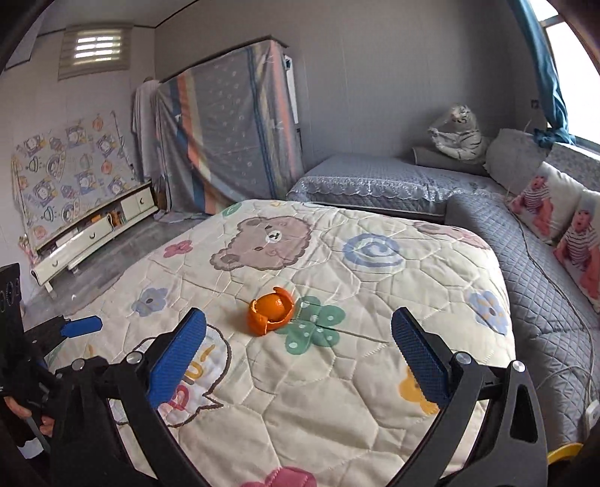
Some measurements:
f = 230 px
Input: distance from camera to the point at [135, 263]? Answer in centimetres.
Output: About 46 centimetres from the camera.
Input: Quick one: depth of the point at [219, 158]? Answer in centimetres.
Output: 205 centimetres or so.
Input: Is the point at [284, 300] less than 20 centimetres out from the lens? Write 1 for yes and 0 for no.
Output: 0
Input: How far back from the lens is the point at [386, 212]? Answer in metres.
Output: It's about 1.31 metres away.
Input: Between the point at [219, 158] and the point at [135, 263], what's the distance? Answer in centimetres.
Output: I get 186 centimetres.
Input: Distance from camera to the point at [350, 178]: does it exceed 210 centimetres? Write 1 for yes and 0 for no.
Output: 0
